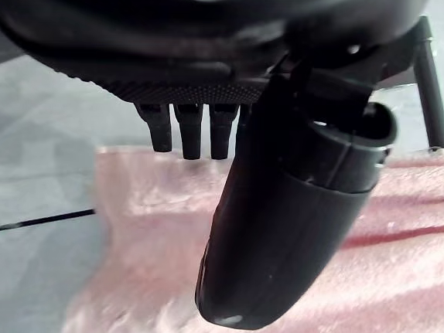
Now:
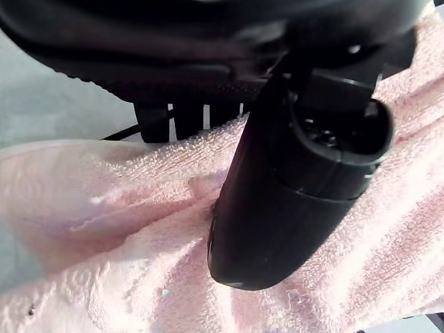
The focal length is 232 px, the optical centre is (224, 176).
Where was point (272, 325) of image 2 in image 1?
out of view
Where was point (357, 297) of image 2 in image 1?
out of view
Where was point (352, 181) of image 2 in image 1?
on the gripper
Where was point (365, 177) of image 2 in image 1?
on the gripper
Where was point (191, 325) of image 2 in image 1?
out of view
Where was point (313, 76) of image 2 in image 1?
on the gripper
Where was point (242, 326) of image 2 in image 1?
out of view
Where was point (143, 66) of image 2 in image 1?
on the gripper
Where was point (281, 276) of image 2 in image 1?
on the gripper
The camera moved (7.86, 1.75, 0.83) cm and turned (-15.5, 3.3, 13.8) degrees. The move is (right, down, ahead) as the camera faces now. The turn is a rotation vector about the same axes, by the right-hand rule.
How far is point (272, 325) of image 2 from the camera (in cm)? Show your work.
Same point in image 1: out of view, so can't triangulate
Depth ≈ 10.8 cm
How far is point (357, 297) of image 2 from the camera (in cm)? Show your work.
Same point in image 1: out of view, so can't triangulate
Depth ≈ 10.5 cm
